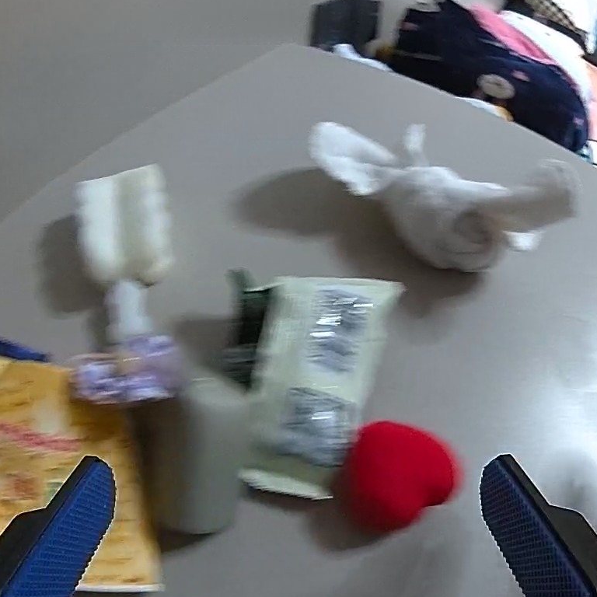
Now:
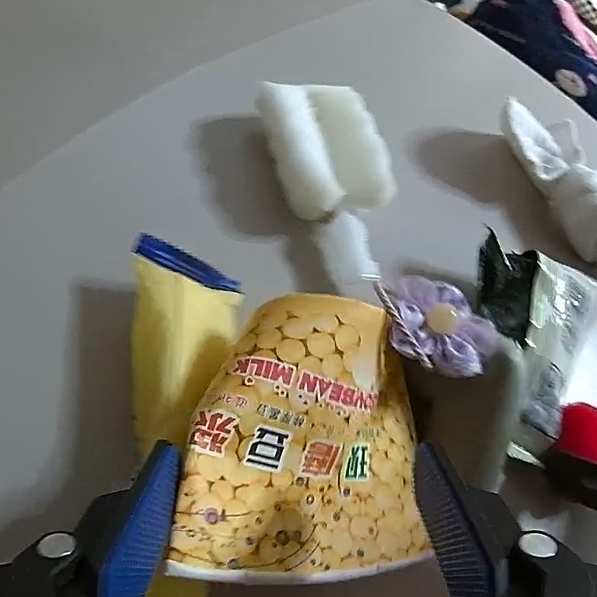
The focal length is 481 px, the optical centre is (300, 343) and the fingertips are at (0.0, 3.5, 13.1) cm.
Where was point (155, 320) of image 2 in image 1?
out of view
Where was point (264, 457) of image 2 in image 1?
out of view
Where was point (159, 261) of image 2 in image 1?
out of view
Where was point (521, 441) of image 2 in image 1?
[287, 471]
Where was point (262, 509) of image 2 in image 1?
out of view
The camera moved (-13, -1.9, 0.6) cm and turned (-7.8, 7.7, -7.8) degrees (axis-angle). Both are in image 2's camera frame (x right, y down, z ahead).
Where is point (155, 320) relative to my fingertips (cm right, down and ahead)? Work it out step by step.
Match in image 1: out of view, so can't triangulate
Depth by eye ~ 15.0 cm
Right of the camera ~ -4.7 cm
Down from the camera ~ -0.7 cm
Offset = (right, down, depth) - fingertips = (-4.7, -0.7, 15.0) - (0.0, 3.5, 13.1) = (-4.7, -4.2, 1.9) cm
Between the fingers? no
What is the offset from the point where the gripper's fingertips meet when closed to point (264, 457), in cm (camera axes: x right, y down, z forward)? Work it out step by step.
Match in image 1: out of view, so can't triangulate
Depth by eye ~ 12.7 cm
Right of the camera = (x - centre x) * depth / focal length = (264 - 300) * 12.7 / 481 = -1.0 cm
Down from the camera = (y - centre y) * depth / focal length = (457 - 343) * 12.7 / 481 = 3.0 cm
Offset = (right, down, depth) - fingertips = (-1.0, 3.0, 12.7) - (0.0, 3.5, 13.1) = (-1.0, -0.5, -0.4) cm
Between the fingers? yes
